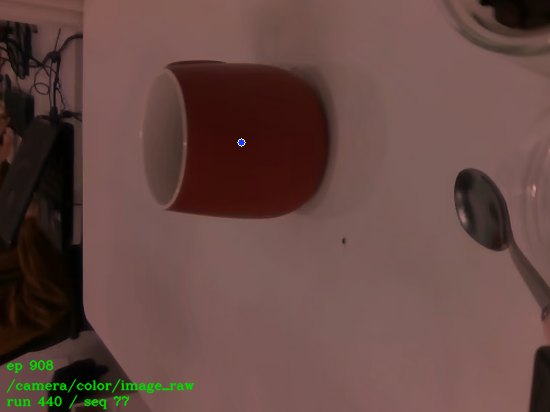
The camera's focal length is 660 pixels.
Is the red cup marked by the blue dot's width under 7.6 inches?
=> Yes
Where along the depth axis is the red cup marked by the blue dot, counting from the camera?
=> 14.0 inches
